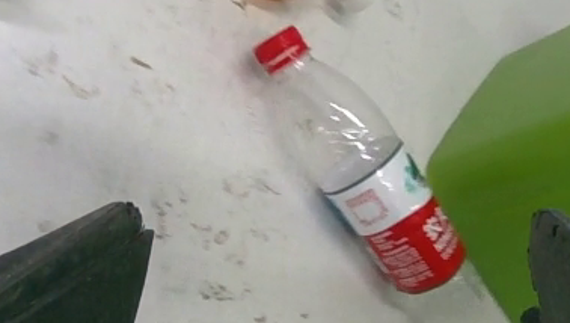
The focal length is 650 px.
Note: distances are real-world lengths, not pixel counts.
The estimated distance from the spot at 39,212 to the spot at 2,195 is 2 cm.
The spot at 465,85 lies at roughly 59 cm from the camera.
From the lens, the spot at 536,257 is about 14 cm away.
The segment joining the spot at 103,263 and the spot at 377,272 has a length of 35 cm.
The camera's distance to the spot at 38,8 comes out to 36 cm.
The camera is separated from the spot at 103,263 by 13 cm.
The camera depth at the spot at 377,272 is 46 cm.
